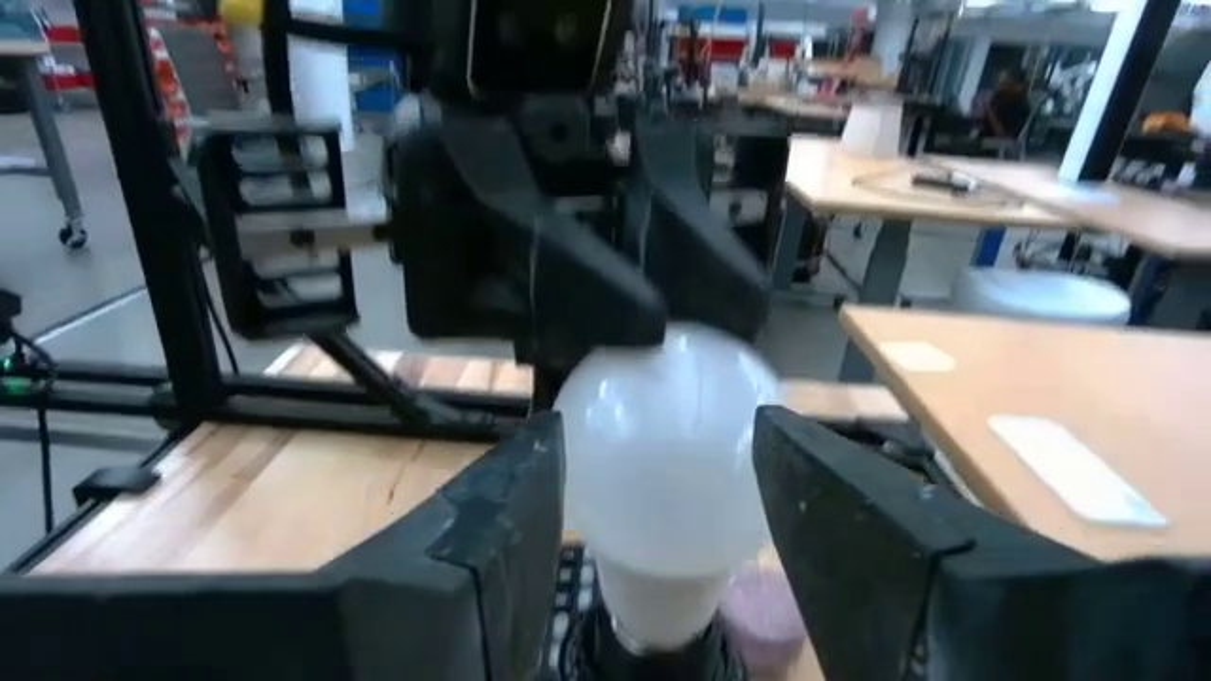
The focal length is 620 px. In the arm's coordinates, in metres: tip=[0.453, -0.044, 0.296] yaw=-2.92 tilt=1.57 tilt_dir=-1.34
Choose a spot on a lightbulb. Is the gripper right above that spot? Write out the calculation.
Lightbulb: at (659, 470)
Going straight down, the gripper lands: below the picture
Gap right in the picture: about 0.002 m
Gap up in the picture: about 0.012 m
Picture right, in the arm's axes = (cos(yaw), sin(yaw)) = (cos(-2.92), sin(-2.92)) = (-0.976, -0.220)
Picture up, in the arm's axes = (-sin(yaw), cos(yaw)) = (0.220, -0.976)
Move = gap right * picture right + gap up * picture up = 0.002 * (-0.976, -0.220) + 0.012 * (0.220, -0.976) = (0.001, -0.012) m
New position = tip + move = (0.453, -0.044) + (0.001, -0.012) = (0.454, -0.056) m
Length of the move = sqrt(0.001^2 + (-0.012)^2) = 0.012 m
Lined up (within 0.02 m)? 0.012 < 0.02, so yes
